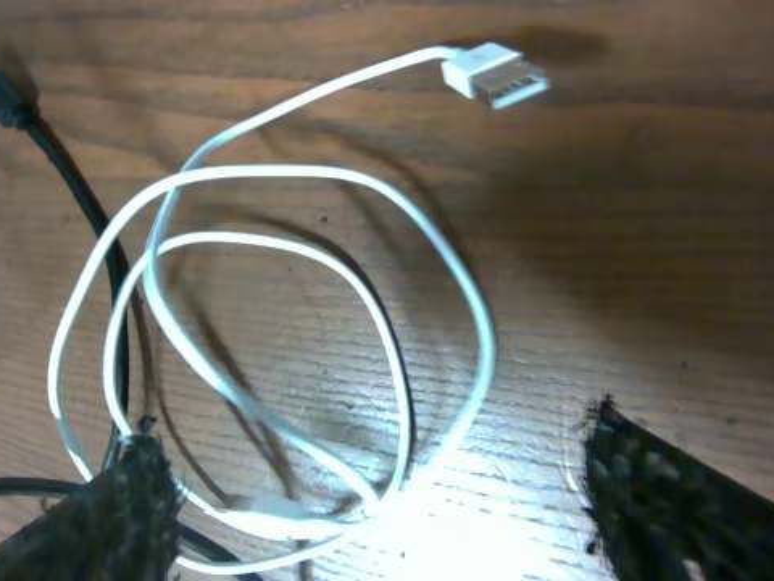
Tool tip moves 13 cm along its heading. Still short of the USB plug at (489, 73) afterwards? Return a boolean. false
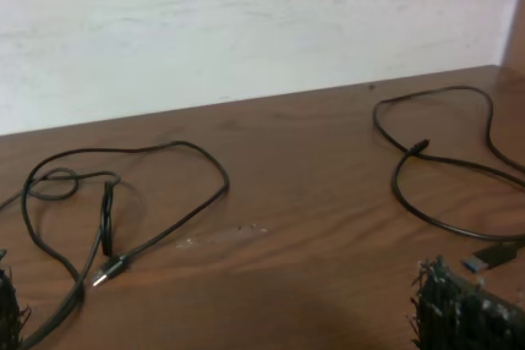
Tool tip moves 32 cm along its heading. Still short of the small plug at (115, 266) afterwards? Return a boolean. false
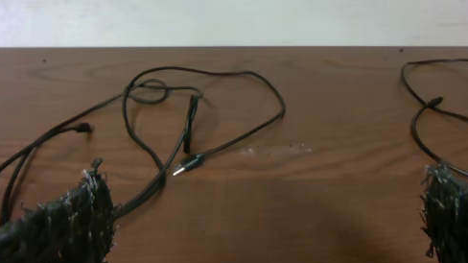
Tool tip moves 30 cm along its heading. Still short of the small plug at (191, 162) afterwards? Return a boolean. false
